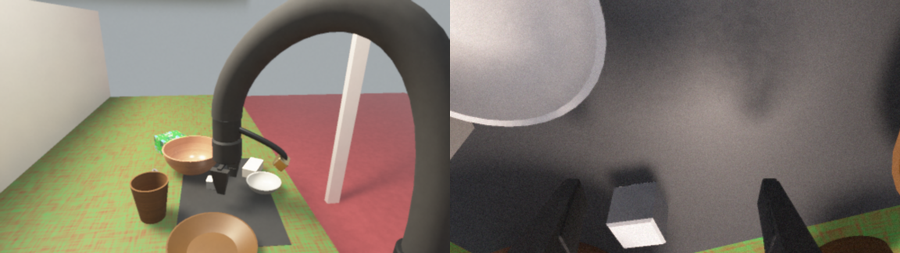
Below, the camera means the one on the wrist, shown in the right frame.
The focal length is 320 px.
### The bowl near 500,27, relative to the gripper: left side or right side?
left

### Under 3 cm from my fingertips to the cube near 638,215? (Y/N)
N

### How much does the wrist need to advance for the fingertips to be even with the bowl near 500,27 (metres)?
roughly 0.031 m

